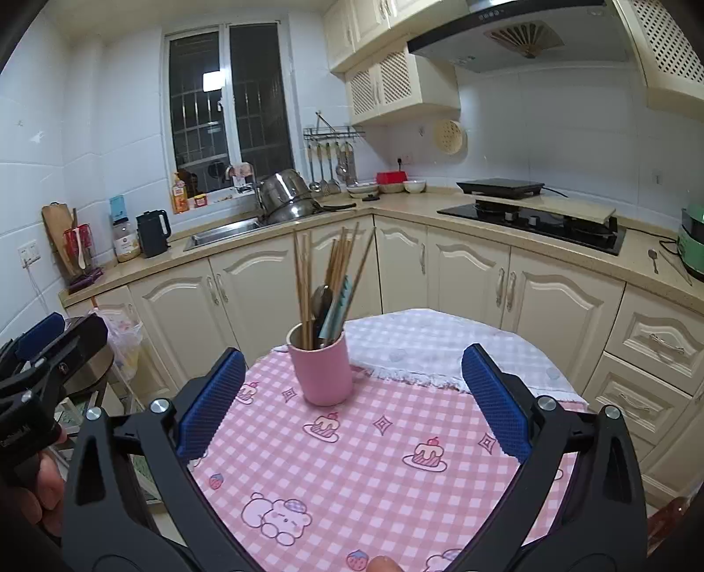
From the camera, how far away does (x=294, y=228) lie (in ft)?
3.97

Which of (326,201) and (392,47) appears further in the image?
(326,201)

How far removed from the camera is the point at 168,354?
3.529 ft

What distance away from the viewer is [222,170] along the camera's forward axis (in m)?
1.56

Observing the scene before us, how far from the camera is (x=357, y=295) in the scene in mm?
1546

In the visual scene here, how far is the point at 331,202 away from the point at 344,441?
151.7 cm

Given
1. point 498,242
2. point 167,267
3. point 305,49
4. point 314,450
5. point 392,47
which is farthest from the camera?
point 305,49

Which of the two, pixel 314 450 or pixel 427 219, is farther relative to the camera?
pixel 427 219

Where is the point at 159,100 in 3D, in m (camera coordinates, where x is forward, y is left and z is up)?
(1.110, 1.217, 1.068)

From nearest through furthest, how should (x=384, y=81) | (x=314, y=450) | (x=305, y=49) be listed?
1. (x=314, y=450)
2. (x=384, y=81)
3. (x=305, y=49)

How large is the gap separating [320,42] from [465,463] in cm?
230.5

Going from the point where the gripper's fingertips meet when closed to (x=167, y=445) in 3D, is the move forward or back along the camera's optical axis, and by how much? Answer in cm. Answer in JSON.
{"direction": "back", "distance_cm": 8.2}

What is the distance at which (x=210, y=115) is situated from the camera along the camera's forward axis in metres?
1.40

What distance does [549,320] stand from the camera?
682 mm

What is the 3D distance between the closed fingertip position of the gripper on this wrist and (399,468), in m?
0.24

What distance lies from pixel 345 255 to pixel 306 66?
1834 millimetres

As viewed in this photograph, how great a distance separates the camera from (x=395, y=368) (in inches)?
16.63

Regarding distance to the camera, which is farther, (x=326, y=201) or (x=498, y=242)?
(x=326, y=201)

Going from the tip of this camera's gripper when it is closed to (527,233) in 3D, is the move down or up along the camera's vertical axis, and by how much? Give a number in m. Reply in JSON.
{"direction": "up", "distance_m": 0.154}

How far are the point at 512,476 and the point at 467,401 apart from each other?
141 millimetres

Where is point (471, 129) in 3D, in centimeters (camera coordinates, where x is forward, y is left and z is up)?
(128.9, -66.5, 80.5)

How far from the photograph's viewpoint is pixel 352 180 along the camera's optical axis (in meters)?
1.92

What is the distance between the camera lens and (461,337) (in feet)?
1.54

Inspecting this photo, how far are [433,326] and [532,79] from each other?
128.3 centimetres

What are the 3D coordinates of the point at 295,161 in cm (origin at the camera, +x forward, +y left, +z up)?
(177.4, 41.6, 77.1)

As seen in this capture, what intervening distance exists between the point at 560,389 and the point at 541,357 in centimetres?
8.2

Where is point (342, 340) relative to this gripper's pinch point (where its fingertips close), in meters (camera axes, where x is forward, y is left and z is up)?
(0.223, 0.018, -0.055)
